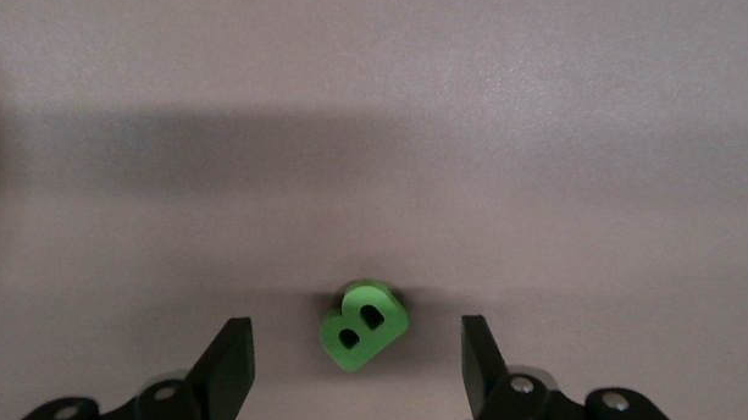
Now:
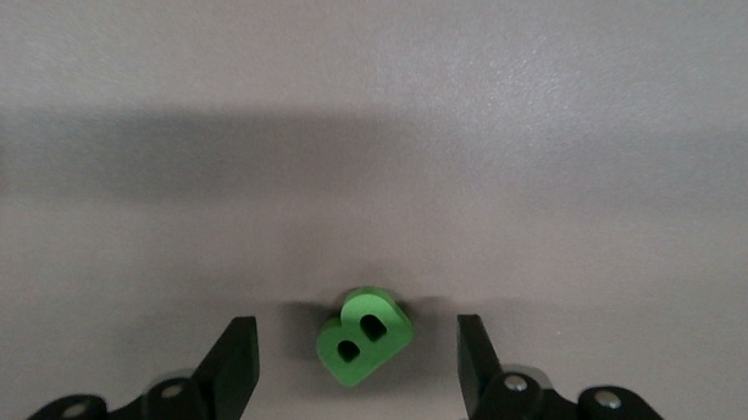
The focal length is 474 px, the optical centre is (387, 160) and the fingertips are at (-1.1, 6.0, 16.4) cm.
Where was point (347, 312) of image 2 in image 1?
[348, 302]
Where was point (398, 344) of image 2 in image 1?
[395, 332]
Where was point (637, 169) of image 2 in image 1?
[617, 169]
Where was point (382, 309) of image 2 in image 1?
[380, 300]
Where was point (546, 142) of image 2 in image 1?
[531, 145]
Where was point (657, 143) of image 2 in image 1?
[634, 145]
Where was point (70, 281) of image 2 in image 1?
[89, 274]
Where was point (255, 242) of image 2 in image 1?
[262, 237]
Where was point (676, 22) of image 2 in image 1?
[652, 33]
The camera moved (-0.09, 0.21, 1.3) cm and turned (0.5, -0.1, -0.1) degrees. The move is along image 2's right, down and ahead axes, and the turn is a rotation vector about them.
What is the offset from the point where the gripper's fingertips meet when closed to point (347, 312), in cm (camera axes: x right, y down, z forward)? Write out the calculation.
In image 1: (348, 302)
Lens distortion: small
With the camera's turn undone = (348, 302) rotated by (-0.5, 0.1, 0.1) degrees = (348, 306)
Disparity in y = 306 − 312 = -6 px, too small to triangulate
Estimated depth ≈ 16.1 cm
Right of the camera = (x − centre x) × depth ÷ focal length = (347 − 387) × 16.1 ÷ 474 = -1.4 cm
Down from the camera = (y − centre y) × depth ÷ focal length = (312 − 160) × 16.1 ÷ 474 = 5.2 cm
From the fingertips = (right, down, depth) − fingertips = (-1.4, 5.2, 16.1) − (-1.1, 6.0, 16.4) = (-0.3, -0.8, -0.3) cm
Between the fingers? yes
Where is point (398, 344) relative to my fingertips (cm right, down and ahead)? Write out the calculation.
In image 1: (395, 332)
Lens distortion: small
With the camera's turn undone = (395, 332) rotated by (-0.5, 0.1, 0.1) degrees = (396, 337)
Disparity in y = 337 − 344 = -7 px, too small to triangulate
Estimated depth ≈ 16.2 cm
Right of the camera = (x − centre x) × depth ÷ focal length = (398 − 387) × 16.2 ÷ 474 = 0.4 cm
Down from the camera = (y − centre y) × depth ÷ focal length = (344 − 160) × 16.2 ÷ 474 = 6.3 cm
From the fingertips = (right, down, depth) − fingertips = (0.4, 6.3, 16.2) − (-1.1, 6.0, 16.4) = (1.5, 0.3, -0.2) cm
Between the fingers? yes
